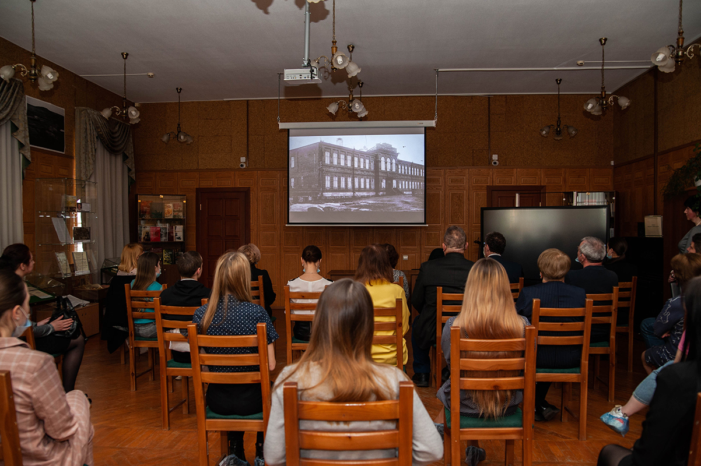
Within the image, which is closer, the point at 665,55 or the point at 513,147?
the point at 665,55

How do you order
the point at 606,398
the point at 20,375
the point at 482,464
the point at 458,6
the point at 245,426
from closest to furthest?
1. the point at 20,375
2. the point at 245,426
3. the point at 482,464
4. the point at 606,398
5. the point at 458,6

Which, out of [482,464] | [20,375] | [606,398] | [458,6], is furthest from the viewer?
[458,6]

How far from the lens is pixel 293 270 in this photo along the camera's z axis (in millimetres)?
7941

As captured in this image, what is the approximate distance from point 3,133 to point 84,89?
6.32 feet

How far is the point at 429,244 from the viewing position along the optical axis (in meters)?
7.75

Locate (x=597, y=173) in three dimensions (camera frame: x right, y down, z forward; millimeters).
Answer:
(4396, -1054, 7570)

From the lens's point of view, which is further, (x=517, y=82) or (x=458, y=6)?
(x=517, y=82)

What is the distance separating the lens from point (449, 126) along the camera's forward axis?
7719mm

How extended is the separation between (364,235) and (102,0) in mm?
5063

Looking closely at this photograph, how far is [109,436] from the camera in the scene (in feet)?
9.83

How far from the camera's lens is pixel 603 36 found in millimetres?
5293

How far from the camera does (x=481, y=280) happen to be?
206cm

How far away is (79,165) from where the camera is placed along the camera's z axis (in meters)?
6.55

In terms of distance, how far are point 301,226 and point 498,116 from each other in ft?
13.3

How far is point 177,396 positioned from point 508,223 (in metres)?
5.29

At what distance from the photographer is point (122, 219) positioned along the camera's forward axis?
299 inches

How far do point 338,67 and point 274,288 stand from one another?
490 cm

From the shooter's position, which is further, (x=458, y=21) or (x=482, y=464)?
(x=458, y=21)

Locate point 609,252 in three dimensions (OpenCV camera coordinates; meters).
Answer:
(2.95, 0.22, 4.85)

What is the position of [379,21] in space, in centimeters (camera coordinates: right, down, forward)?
(34, -246, 493)

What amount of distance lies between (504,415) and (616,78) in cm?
677

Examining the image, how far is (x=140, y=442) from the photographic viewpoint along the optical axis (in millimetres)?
2895
